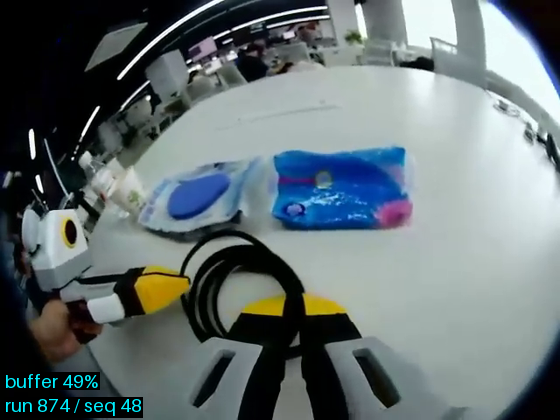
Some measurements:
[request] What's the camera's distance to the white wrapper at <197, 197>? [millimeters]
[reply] I'd say 218 mm.
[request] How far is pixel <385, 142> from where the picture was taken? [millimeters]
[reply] 223 mm.
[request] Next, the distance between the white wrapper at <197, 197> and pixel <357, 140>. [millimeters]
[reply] Straight line: 231 mm.
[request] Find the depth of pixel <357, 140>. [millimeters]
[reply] I'd estimate 237 mm.
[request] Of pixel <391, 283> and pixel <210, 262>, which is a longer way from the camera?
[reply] The farther one is pixel <210, 262>.
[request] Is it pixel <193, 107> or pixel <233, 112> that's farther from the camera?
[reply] Pixel <193, 107> is deeper.
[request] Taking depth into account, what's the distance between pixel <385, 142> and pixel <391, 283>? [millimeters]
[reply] roughly 194 mm
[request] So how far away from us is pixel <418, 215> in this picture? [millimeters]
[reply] The camera is 147 mm from pixel <418, 215>.
